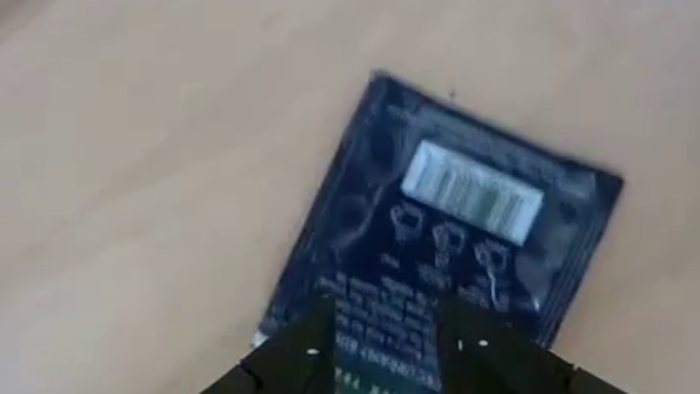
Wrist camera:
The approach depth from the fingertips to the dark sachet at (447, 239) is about 0.7 in.
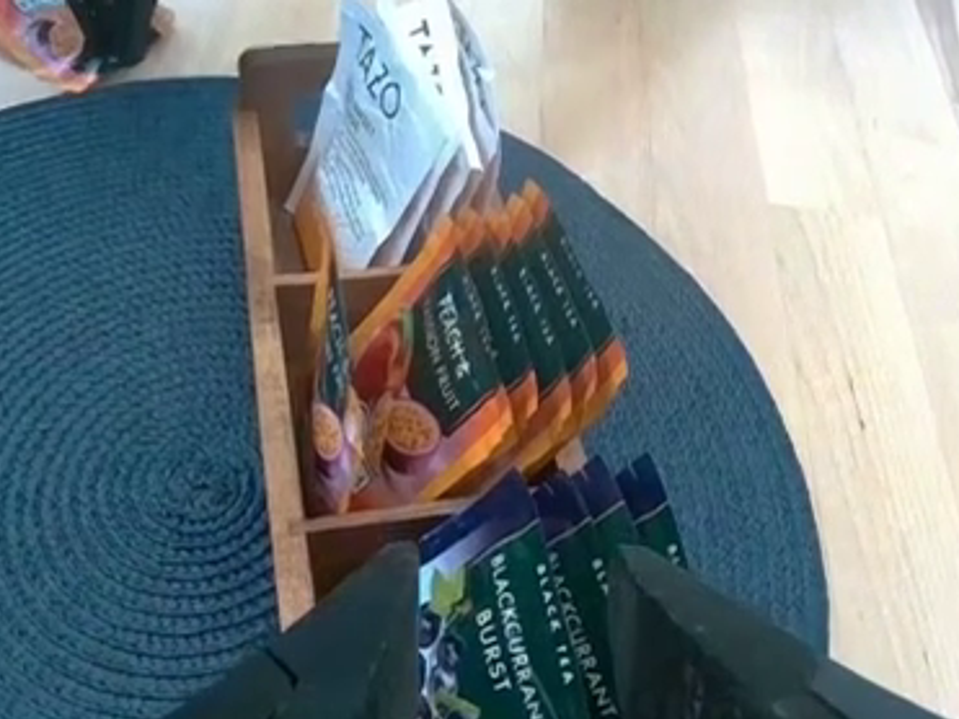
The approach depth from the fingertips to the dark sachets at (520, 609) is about 2.1 in.
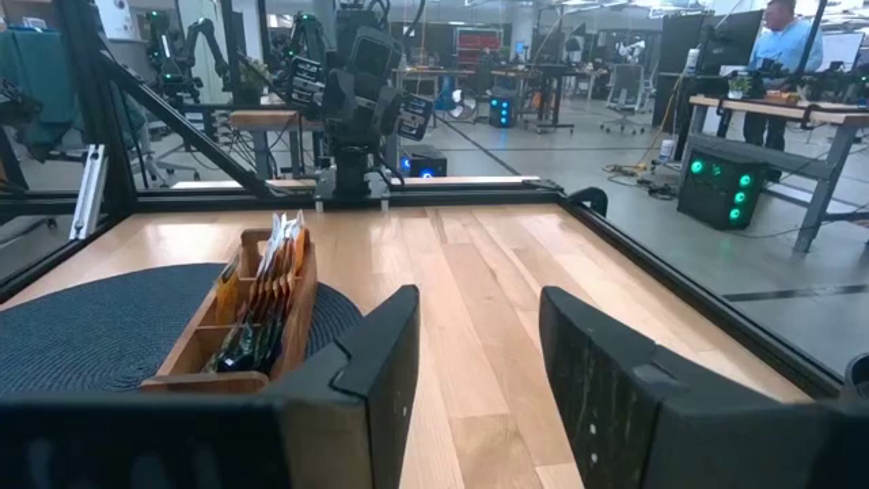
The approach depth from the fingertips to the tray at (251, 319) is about 7.4 in.
